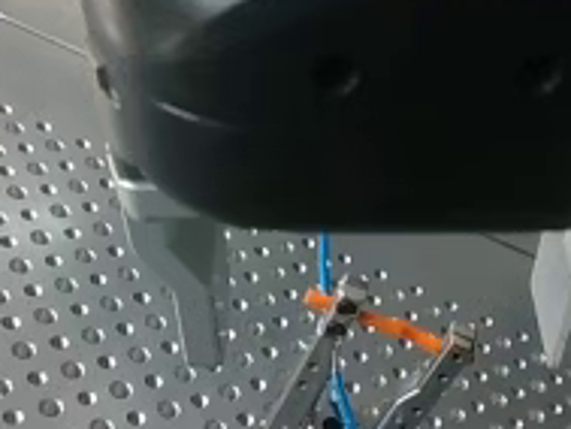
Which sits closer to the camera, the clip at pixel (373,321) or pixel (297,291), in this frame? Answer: The clip at pixel (373,321).
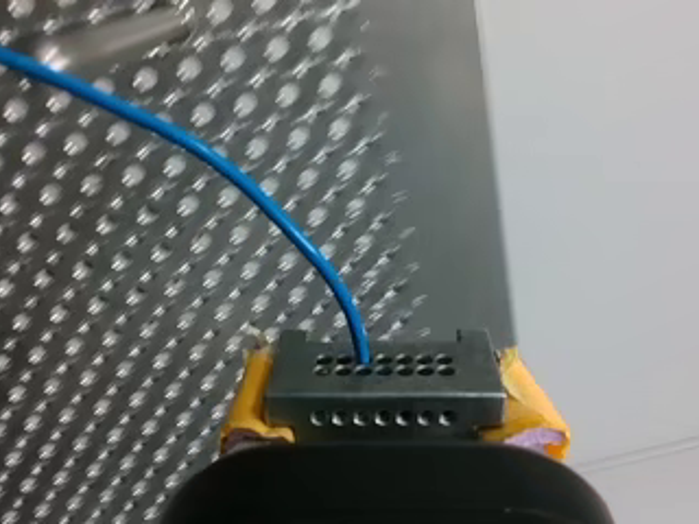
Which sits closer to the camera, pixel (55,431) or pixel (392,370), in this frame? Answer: Pixel (392,370).
